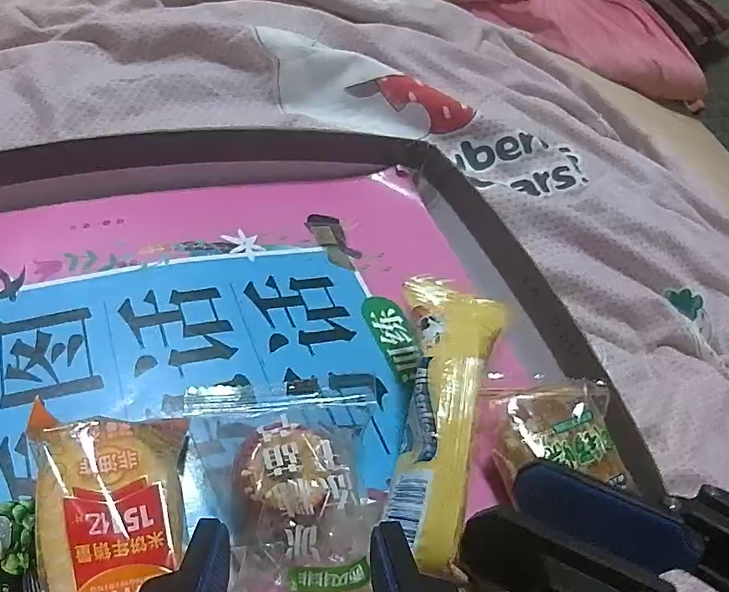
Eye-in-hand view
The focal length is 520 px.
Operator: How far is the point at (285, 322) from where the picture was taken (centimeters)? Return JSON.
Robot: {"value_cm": 19.5}
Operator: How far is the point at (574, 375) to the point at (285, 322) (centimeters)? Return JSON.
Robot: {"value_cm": 12.7}
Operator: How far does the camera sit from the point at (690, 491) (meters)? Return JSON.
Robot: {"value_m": 0.199}
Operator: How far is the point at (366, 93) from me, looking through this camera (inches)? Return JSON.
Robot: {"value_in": 12.8}
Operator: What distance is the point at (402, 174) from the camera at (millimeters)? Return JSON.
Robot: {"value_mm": 277}
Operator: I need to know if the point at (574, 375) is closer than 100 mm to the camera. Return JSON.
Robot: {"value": false}
